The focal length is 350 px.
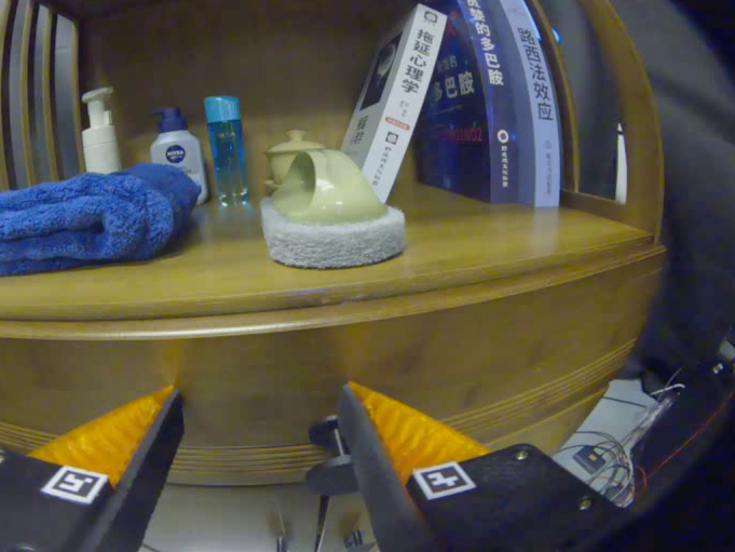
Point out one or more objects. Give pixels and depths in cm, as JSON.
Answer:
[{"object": "blue cap", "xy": [173, 122], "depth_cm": 32.2}, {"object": "small dark knob", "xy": [328, 433], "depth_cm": 14.9}, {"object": "counter", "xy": [494, 250], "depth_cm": 18.9}, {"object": "pale green teapot", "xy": [327, 190], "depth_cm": 16.5}, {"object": "folded blue towel", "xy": [68, 220], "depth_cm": 14.0}, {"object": "white pump bottle", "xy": [99, 134], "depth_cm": 28.4}]

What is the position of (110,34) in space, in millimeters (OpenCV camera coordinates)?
(-327, -401, 281)

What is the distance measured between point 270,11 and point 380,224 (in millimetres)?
449

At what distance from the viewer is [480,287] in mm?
163

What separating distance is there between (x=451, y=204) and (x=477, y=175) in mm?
54

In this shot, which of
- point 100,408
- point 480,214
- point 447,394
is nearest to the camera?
point 100,408

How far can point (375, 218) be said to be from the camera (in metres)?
0.172

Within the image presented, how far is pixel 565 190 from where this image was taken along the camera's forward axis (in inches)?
11.89

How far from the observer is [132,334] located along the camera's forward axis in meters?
0.116

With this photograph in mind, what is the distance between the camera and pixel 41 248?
14.1 centimetres

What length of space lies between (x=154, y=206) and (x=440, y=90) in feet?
1.097

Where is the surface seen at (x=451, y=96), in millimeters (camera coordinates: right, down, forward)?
(104, -212, 328)

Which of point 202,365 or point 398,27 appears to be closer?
point 202,365

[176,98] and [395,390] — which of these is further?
[176,98]

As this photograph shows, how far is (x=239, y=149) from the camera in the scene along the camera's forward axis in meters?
0.350

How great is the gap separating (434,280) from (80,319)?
0.527ft

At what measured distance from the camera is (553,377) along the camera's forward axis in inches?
7.76

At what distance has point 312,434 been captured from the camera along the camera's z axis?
150mm
